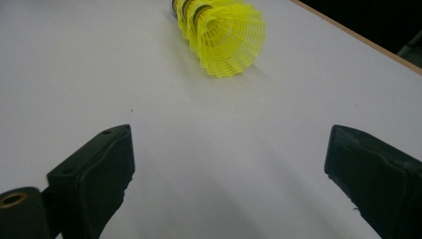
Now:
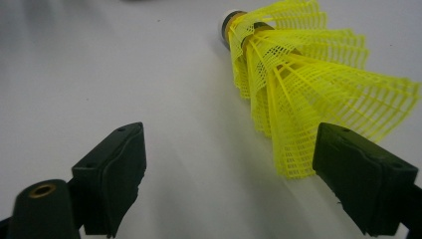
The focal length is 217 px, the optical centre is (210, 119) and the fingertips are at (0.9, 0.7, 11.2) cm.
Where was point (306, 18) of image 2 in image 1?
out of view
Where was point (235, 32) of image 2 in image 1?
[179, 1]
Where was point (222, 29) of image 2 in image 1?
[172, 3]
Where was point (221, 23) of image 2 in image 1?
[171, 0]
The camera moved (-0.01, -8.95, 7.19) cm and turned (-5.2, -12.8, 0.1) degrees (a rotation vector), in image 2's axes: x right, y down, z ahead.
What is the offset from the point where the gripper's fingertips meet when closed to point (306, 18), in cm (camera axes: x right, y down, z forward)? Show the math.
Match in image 1: out of view, so can't triangulate
Depth by eye ~ 11.9 cm
Right of the camera = (x - centre x) * depth / focal length = (306 - 210) * 11.9 / 217 = 5.3 cm
Down from the camera = (y - centre y) * depth / focal length = (18 - 119) * 11.9 / 217 = -5.5 cm
From the fingertips = (right, down, depth) - fingertips = (5.3, -5.5, 11.9) - (0.9, 0.7, 11.2) = (4.4, -6.2, 0.7) cm
Would closing now pinch that exact spot? no
